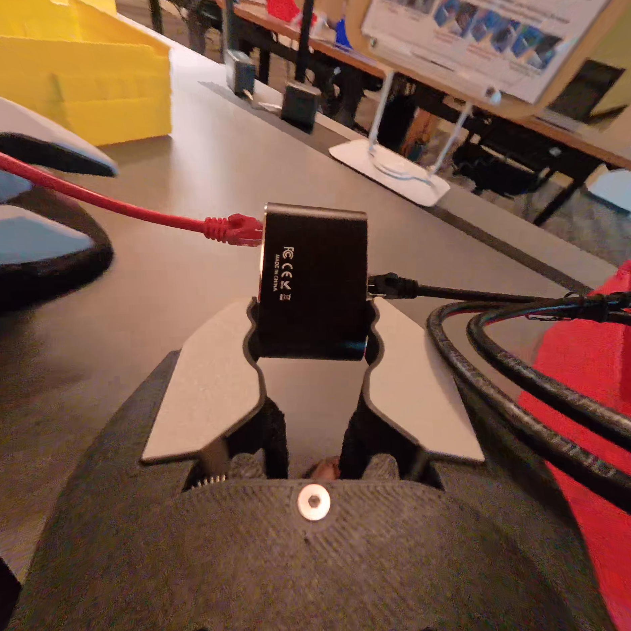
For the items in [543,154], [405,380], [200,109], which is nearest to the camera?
[405,380]

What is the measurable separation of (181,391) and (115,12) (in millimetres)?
993

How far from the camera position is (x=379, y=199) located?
453 mm

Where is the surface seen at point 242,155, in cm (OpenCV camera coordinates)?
(-11.6, -25.6, 43.1)

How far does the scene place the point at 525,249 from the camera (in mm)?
469

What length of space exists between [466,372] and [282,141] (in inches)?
21.98

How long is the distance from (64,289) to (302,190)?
31.3 cm

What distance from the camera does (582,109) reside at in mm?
1600

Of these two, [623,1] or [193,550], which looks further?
[623,1]

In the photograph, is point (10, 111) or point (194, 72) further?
point (194, 72)

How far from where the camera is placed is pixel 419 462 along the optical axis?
0.206 feet

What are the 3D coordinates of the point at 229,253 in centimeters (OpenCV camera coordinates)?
(-9.2, -6.7, 28.8)

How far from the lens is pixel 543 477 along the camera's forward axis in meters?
0.06

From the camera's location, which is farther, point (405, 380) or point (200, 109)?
point (200, 109)

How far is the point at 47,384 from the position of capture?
0.17 metres

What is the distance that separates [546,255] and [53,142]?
63.1 cm

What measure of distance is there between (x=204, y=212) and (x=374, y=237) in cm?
22.2

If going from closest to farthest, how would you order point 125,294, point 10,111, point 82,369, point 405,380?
point 405,380 → point 10,111 → point 82,369 → point 125,294

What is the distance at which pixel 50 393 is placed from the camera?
0.17 meters

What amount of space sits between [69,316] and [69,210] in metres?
0.11

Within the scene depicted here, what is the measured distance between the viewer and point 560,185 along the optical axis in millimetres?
3433

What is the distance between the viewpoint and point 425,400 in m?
0.07

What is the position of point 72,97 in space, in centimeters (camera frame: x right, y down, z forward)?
(-26.5, -23.8, 29.3)
